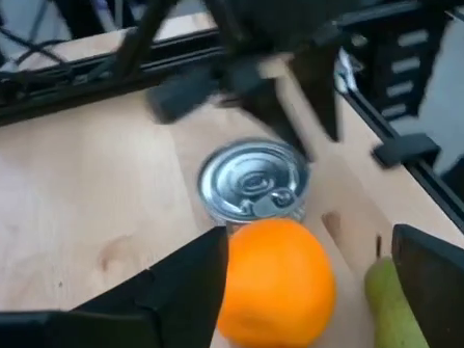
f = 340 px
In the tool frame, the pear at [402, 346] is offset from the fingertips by 2 in right, 3 in down and 1 in forward.
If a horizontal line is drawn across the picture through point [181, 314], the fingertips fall above it.
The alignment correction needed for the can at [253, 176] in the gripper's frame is 1 in left and 1 in down.
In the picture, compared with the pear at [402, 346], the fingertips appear higher.
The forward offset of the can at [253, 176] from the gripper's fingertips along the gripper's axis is 5 in.
